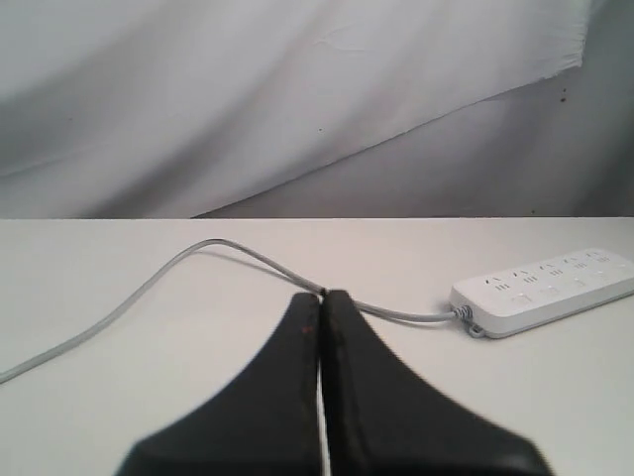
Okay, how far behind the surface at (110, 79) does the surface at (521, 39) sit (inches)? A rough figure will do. 5
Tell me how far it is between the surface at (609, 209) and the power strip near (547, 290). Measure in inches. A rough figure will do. 28
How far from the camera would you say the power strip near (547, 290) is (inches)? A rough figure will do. 20
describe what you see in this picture a white power strip with a long gray cord lies on a white table, with a draped pale sheet behind it and a dark gripper in the foreground.
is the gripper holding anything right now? no, it doesn't look like the gripper is holding anything.
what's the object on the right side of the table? a white power strip
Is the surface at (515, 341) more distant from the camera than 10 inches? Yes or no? yes
